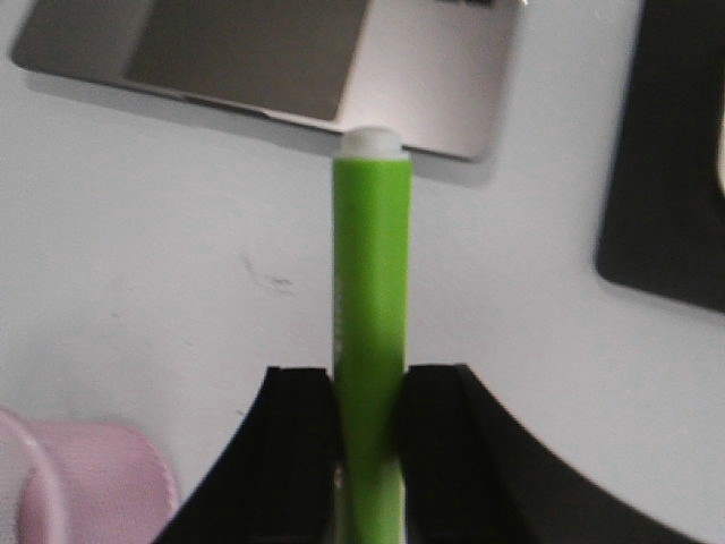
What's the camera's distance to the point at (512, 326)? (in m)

0.271 metres

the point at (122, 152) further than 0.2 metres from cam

yes

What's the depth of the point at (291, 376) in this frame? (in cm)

10.7 centimetres

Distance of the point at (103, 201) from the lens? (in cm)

32.1 centimetres

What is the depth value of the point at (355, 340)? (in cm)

10.0 centimetres

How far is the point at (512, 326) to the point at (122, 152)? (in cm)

24.1 centimetres

